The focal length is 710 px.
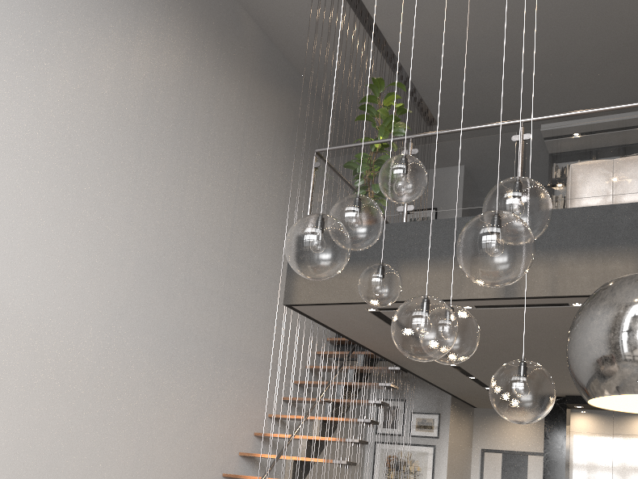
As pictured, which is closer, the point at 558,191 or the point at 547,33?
the point at 558,191

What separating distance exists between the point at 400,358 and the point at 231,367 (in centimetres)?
171

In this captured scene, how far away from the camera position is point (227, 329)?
6.82 meters

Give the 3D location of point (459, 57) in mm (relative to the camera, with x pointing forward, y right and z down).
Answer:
(7981, 1515, -1940)

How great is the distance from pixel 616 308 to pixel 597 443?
8.24 meters

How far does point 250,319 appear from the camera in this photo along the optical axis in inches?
284

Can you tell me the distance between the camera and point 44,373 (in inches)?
189

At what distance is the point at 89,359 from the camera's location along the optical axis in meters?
5.20

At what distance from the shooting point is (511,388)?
2.48 metres

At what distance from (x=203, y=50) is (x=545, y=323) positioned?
3.98 meters

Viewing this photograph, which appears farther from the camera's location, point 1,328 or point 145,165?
point 145,165

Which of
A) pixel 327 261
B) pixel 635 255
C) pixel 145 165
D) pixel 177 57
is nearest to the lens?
pixel 327 261

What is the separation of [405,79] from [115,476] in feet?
17.9

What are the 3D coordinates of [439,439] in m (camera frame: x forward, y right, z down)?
(9.14, 1.61, 2.64)

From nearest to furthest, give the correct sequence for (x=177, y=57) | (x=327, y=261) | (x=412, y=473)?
(x=327, y=261) → (x=177, y=57) → (x=412, y=473)

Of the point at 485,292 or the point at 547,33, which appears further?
the point at 547,33

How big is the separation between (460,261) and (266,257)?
5494mm

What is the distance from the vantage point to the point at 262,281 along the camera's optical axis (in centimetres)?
748

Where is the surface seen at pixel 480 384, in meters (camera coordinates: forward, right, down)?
(8.20, 1.90, 1.70)

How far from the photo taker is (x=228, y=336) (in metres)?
6.82

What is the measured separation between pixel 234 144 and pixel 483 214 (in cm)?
527

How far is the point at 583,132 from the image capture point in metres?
4.95

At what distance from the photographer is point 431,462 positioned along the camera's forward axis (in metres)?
9.06
